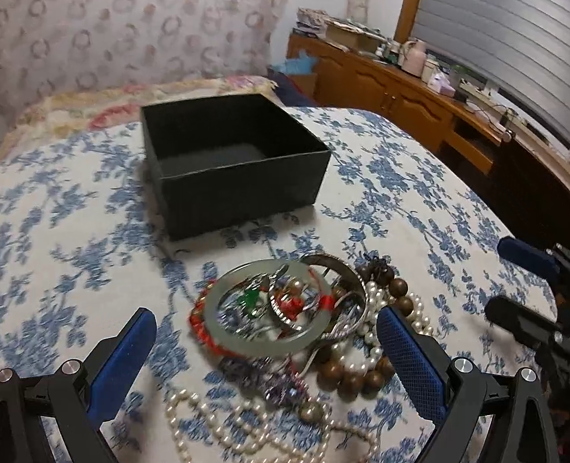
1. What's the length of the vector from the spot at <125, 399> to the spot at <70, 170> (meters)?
0.236 meters.
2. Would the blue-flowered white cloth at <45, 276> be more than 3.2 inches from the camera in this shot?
Yes.
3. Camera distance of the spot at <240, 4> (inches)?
57.7 inches.
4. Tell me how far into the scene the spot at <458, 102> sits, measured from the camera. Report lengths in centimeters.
116.9 centimeters.
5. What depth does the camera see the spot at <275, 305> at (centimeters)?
14.0 centimeters.
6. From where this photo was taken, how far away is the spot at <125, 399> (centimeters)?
10.7 centimeters.
